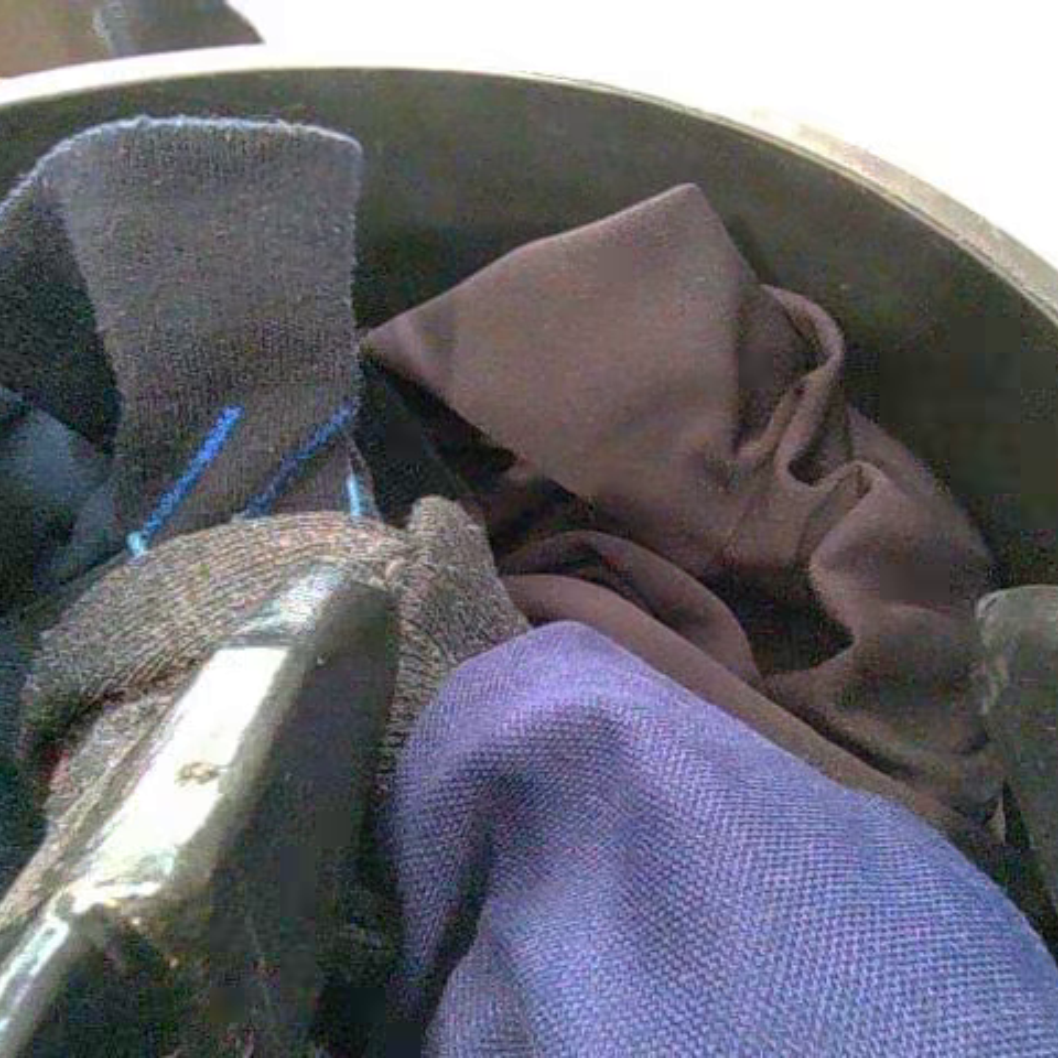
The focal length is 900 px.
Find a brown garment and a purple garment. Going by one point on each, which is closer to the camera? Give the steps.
Brown garment: pixel (693, 497), depth ~ 16.4 cm
Purple garment: pixel (633, 880), depth ~ 8.0 cm
Depths: 8.0 < 16.4
Answer: purple garment
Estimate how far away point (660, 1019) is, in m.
0.071
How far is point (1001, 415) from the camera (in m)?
0.173
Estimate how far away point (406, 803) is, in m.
0.091
